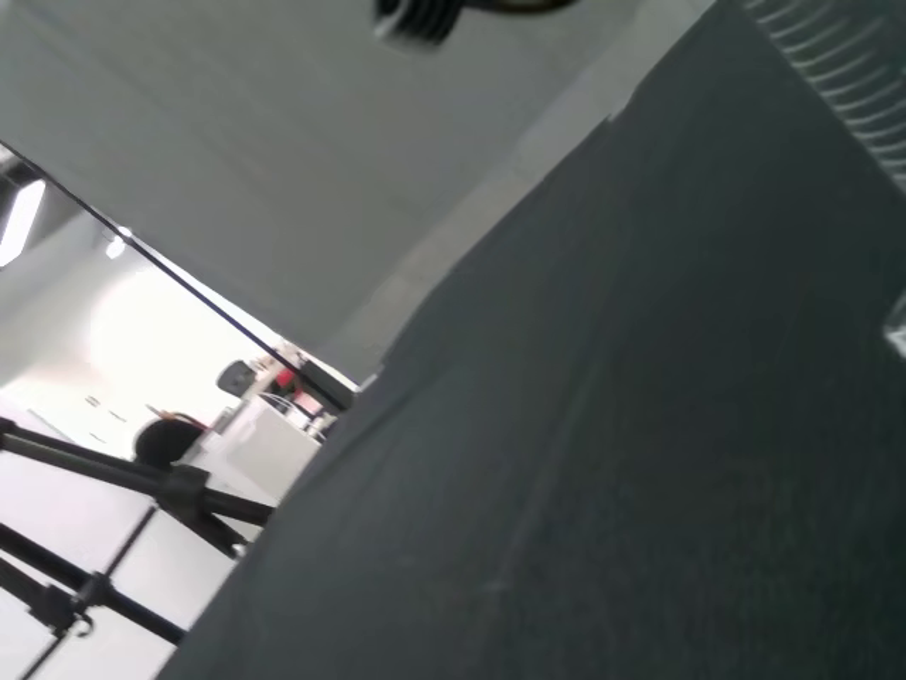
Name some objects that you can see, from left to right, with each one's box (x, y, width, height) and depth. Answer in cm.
- black tripod: [0, 418, 272, 262], 79.4 cm
- ceiling light: [0, 180, 45, 86], 664.8 cm
- white desk: [187, 397, 133, 143], 274.6 cm

